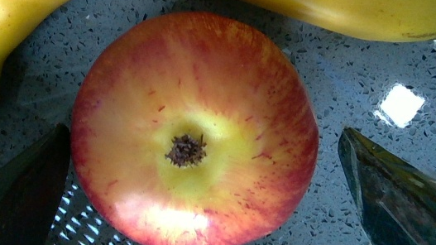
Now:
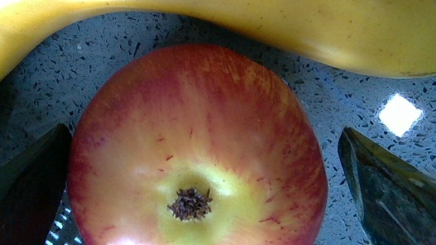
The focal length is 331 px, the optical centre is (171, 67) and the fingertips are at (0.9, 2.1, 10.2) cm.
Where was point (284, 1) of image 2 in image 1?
out of view
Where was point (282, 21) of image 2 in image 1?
out of view
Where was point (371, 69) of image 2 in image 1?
[373, 31]
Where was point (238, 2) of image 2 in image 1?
out of view
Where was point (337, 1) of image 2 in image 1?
out of view
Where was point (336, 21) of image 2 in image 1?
out of view
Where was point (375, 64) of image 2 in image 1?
[376, 25]
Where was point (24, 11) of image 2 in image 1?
out of view
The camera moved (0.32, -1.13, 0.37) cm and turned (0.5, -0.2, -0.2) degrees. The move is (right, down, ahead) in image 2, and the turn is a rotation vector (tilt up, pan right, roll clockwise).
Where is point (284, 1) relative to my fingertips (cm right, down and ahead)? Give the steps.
In image 1: out of view, so can't triangulate
Estimated depth ~ 9.7 cm
Right of the camera = (x - centre x) * depth / focal length = (284 - 171) * 9.7 / 331 = 3.3 cm
Down from the camera = (y - centre y) * depth / focal length = (1 - 67) * 9.7 / 331 = -1.9 cm
From the fingertips = (right, down, depth) - fingertips = (3.3, -1.9, 9.7) - (0.9, 2.1, 10.2) = (2.4, -4.0, -0.5) cm
If I closed now, would that point be between the fingertips? no
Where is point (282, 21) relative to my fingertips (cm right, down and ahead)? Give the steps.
In image 1: out of view, so can't triangulate
Estimated depth ~ 9.9 cm
Right of the camera = (x - centre x) * depth / focal length = (282 - 171) * 9.9 / 331 = 3.3 cm
Down from the camera = (y - centre y) * depth / focal length = (21 - 67) * 9.9 / 331 = -1.4 cm
From the fingertips = (right, down, depth) - fingertips = (3.3, -1.4, 9.9) - (0.9, 2.1, 10.2) = (2.4, -3.5, -0.3) cm
If I closed now, would that point be between the fingertips? no
